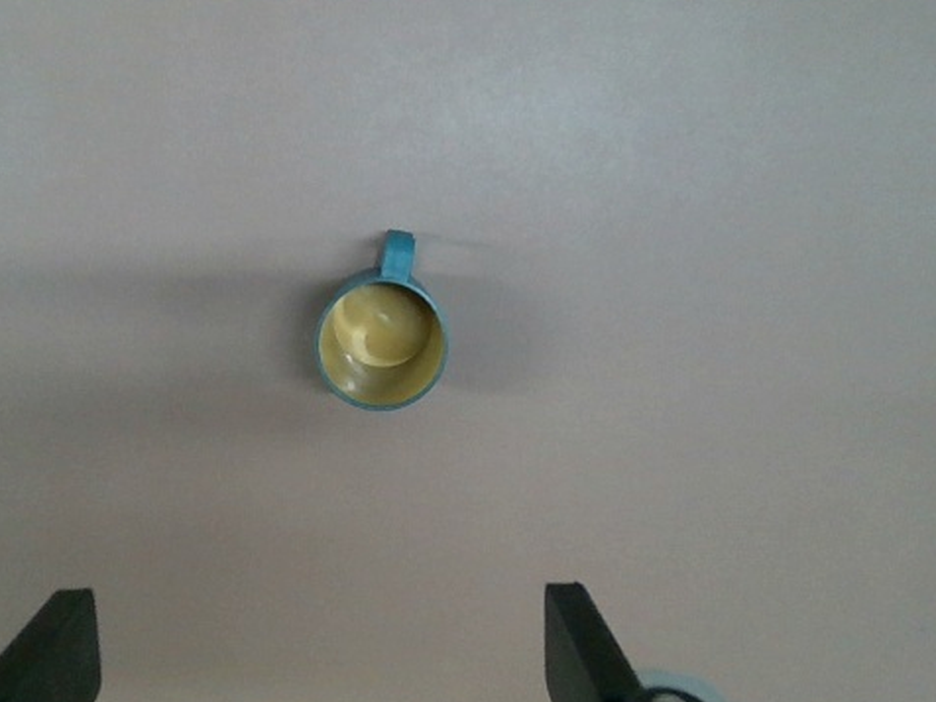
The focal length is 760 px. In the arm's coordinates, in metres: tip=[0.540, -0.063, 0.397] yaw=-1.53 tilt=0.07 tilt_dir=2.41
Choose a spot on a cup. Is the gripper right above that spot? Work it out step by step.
Cup: pixel (380, 345)
Going straight down, the gripper lands at: (379, 315)
Error right in the image ≈ 0.001 m
Error up in the image ≈ -0.022 m
Image right, in the arm's axes = (cos(yaw), sin(yaw)) = (cos(-1.53), sin(-1.53)) = (0.041, -0.999)
Image up, in the arm's axes = (-sin(yaw), cos(yaw)) = (0.999, 0.041)
Move = error right × image right + error up × image up = 0.001 × (0.041, -0.999) + (-0.022) × (0.999, 0.041) = (-0.022, -0.002) m
Goal = tip + move = (0.540, -0.063) + (-0.022, -0.002) = (0.518, -0.065) m
Length of the move = √((-0.022)² + (-0.002)²) = 0.022 m
Lined up (within 0.02 m)? 0.022 ≥ 0.02, so no
